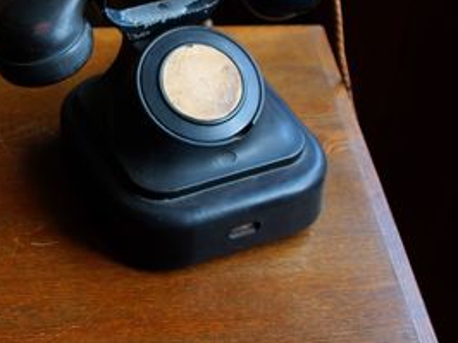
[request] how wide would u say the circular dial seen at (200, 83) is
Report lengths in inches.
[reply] 1.9
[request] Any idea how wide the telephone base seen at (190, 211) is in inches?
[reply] 6.2
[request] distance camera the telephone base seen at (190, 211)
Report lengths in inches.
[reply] 38.0
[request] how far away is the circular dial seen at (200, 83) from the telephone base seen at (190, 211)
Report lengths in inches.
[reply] 3.4
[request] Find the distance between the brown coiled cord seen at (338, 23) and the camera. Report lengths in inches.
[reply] 43.7
